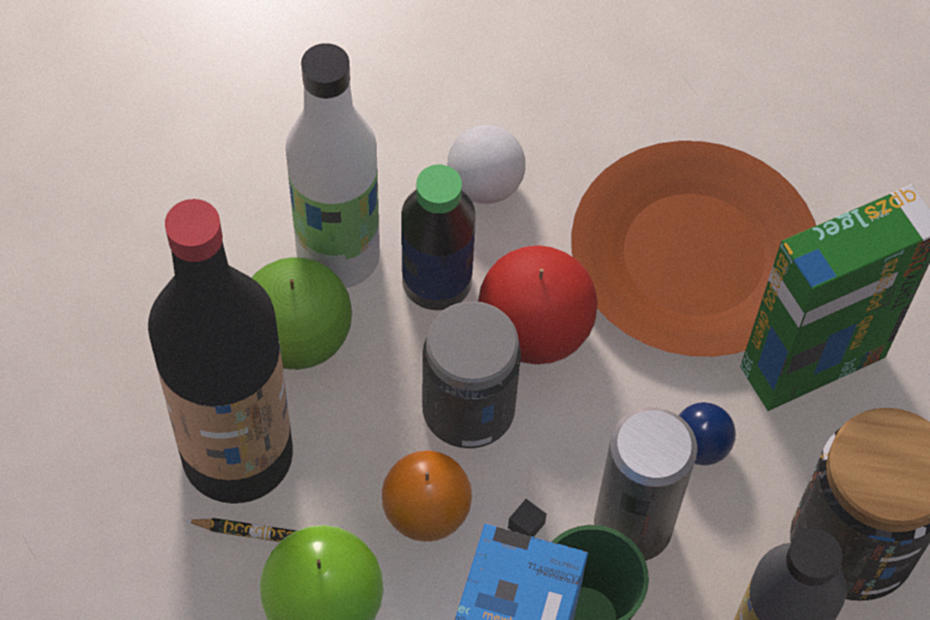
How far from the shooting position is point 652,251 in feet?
4.557

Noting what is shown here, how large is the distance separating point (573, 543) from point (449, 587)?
101 mm

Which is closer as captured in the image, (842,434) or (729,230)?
(842,434)

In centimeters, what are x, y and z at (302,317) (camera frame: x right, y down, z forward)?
(-10.8, 0.5, 128.5)

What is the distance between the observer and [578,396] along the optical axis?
133.6 centimetres

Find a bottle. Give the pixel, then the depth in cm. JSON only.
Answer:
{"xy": [437, 239], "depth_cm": 128.5}

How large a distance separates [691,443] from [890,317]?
202 millimetres

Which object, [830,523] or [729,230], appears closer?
[830,523]

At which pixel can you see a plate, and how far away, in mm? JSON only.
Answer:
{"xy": [685, 243], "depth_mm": 1393}

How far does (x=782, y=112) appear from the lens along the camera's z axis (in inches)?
57.26

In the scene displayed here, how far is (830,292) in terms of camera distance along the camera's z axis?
3.933 ft

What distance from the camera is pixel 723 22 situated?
149.4 cm

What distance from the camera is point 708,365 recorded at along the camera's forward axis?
4.430 feet

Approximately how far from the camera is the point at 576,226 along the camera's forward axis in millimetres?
1384

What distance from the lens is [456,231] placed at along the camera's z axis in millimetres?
1285

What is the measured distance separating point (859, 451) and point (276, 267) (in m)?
0.406

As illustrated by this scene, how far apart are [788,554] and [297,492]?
0.354 meters

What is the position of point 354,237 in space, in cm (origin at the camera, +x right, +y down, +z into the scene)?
(-7.6, -4.9, 131.7)

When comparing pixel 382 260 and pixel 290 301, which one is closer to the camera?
pixel 290 301
